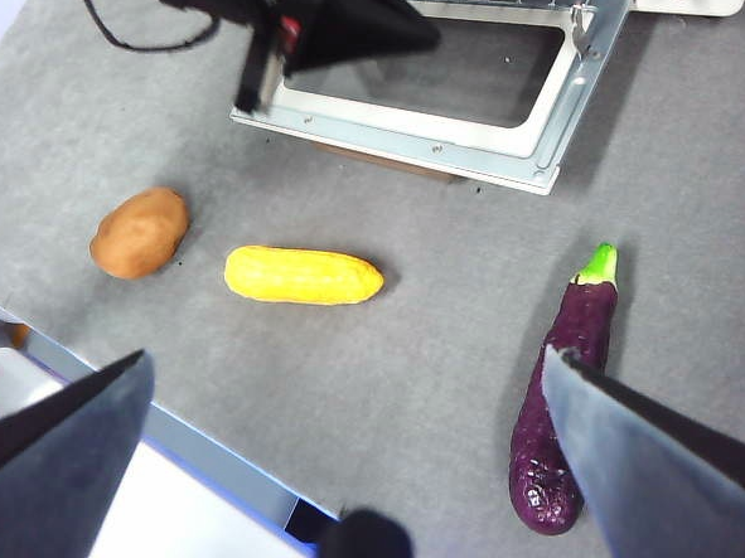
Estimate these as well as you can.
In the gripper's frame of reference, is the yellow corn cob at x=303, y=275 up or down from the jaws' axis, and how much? 0.095m down.
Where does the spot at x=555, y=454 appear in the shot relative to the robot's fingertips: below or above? Below.
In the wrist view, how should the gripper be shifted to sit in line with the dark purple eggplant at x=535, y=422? 0.103m right, 0.137m down.
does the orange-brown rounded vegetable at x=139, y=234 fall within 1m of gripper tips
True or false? True.
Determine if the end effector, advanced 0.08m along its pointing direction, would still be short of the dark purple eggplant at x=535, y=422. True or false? True.
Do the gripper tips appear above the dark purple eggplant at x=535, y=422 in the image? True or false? True.
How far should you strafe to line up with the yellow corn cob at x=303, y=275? 0.039m left.
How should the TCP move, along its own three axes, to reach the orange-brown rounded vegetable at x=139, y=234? 0.188m left, 0.091m down, 0.352m forward.
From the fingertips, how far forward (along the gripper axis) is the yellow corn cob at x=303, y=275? ~0.271m.
